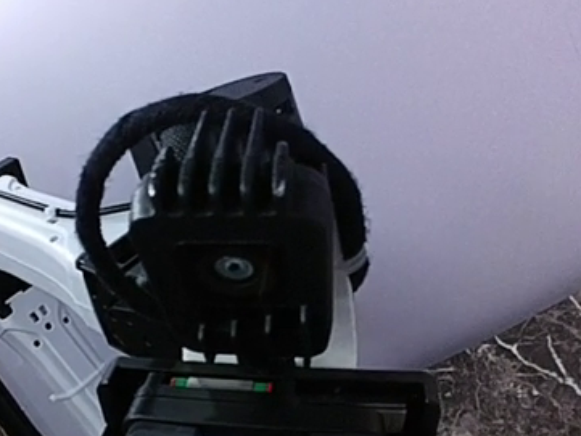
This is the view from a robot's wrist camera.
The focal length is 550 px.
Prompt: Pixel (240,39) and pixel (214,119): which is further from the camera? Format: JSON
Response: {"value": "pixel (240,39)"}

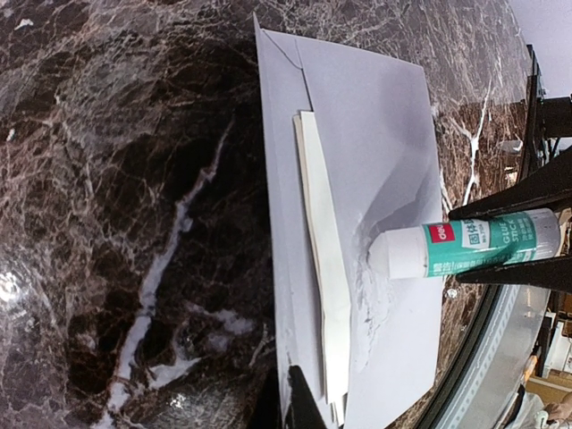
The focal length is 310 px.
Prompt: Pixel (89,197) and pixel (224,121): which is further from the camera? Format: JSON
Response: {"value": "pixel (224,121)"}

